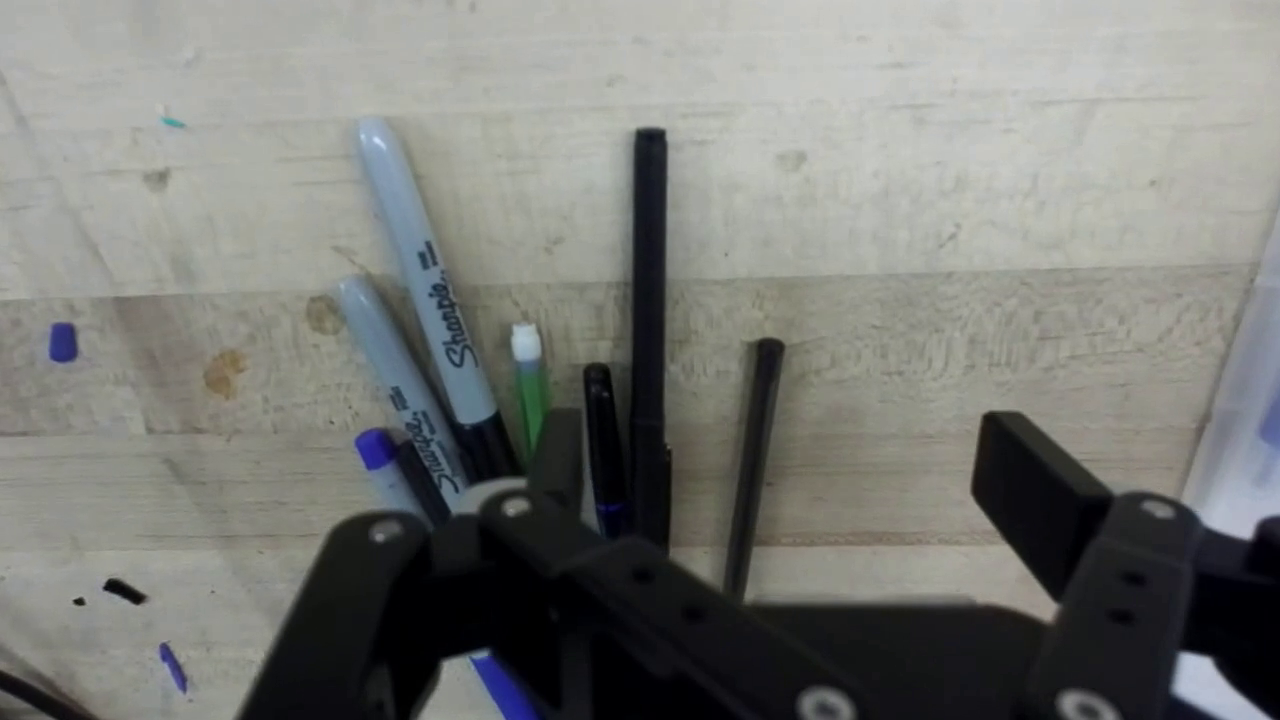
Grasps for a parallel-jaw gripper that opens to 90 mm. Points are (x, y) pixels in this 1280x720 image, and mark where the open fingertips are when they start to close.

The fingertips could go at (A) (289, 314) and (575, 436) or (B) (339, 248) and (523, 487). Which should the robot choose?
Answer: B

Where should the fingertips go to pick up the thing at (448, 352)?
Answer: [[337, 353], [553, 275]]

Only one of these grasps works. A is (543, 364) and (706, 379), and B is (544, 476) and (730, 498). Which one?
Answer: B

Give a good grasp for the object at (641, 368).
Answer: [[557, 442], [714, 445]]

